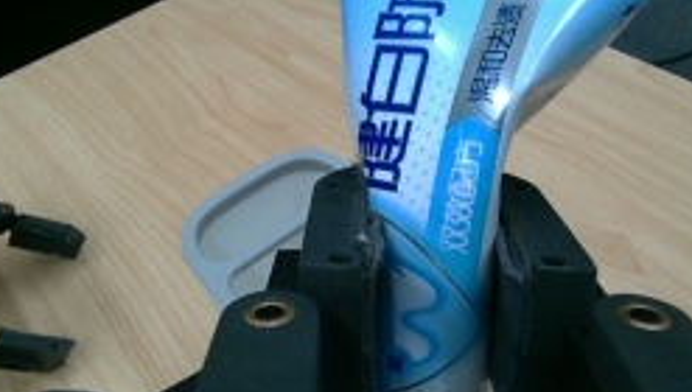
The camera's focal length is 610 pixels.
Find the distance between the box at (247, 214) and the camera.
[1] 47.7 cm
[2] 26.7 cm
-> 2
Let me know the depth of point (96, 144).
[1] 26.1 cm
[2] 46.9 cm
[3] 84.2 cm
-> 2
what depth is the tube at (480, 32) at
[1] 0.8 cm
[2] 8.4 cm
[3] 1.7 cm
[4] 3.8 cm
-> 2
